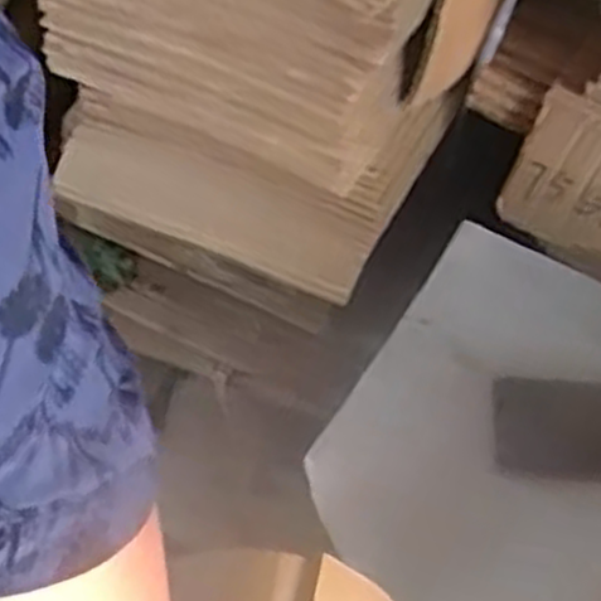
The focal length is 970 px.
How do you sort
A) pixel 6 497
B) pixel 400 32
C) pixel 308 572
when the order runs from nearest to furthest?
pixel 6 497
pixel 308 572
pixel 400 32

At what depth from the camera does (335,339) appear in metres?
0.869

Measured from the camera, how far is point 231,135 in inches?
30.31

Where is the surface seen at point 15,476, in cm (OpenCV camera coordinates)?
(-7.8, 4.9, 27.4)

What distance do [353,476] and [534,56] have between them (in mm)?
354

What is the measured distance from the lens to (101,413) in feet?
0.959

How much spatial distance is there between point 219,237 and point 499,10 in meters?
0.269

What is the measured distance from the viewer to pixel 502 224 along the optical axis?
2.475 ft

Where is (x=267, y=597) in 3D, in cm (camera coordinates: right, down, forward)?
(-1.7, 15.0, 48.1)

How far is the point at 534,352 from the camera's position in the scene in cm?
70.5

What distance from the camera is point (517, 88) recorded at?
2.464 ft

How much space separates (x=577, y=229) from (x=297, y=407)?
0.326m

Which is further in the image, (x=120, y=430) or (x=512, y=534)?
(x=512, y=534)

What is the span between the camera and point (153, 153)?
0.805 metres

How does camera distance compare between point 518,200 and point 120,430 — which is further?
point 518,200

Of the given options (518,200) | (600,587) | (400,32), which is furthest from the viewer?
(518,200)

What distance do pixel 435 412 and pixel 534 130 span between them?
0.235 metres

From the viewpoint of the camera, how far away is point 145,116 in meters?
0.808

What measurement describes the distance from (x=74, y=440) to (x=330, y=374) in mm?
608

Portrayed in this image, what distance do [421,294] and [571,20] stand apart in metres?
0.222

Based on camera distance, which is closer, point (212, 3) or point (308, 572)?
point (308, 572)

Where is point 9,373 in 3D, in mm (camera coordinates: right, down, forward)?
(-73, 19, 256)

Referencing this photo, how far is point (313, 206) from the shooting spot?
75.6cm
